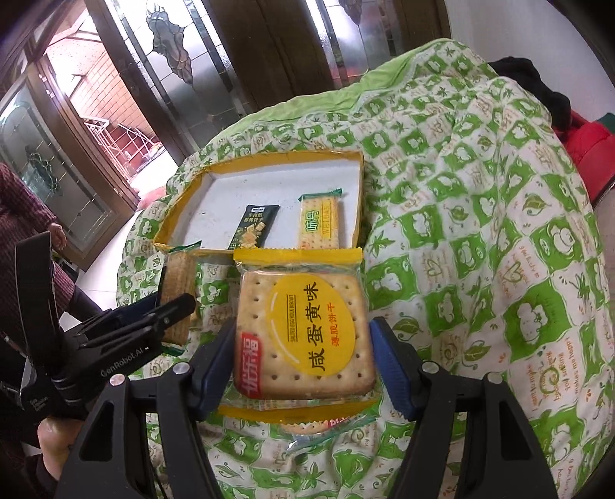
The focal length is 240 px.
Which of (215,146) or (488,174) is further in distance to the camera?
(215,146)

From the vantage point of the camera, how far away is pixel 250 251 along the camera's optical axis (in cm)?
14.2

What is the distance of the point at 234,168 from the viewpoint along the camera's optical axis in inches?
15.49

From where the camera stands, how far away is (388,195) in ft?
0.966

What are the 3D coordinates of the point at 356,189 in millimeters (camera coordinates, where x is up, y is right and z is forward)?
(97, 72, 319)

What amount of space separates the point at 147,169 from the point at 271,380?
348.2 cm

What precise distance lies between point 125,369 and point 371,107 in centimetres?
56.9

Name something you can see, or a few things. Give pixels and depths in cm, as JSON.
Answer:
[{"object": "green quilt", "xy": [481, 230], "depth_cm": 19.2}]

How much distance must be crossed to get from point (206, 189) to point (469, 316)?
0.453 m

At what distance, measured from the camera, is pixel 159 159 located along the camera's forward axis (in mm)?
2511

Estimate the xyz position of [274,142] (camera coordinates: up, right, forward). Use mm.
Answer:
(208, -57, 388)

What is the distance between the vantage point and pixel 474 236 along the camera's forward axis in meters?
0.195

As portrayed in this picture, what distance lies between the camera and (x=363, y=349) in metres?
0.100

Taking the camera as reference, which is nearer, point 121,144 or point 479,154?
point 479,154

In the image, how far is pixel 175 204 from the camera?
35.1cm

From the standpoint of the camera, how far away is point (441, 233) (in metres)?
0.214

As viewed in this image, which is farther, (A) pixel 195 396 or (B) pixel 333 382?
(B) pixel 333 382

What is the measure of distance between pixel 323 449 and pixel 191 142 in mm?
1519
